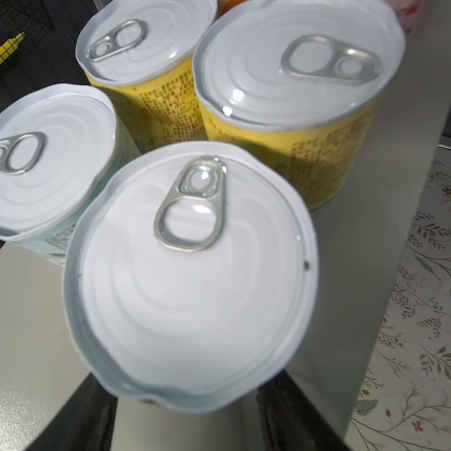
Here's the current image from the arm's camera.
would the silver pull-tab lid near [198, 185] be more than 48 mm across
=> No
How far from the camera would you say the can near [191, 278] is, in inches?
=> The depth is 2.9 in.
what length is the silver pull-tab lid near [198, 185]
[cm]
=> 3.1 cm or so.
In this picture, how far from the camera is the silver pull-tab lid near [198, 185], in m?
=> Maybe 0.086 m.
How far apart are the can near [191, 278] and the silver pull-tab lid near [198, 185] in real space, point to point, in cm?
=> Just about 2.9 cm.
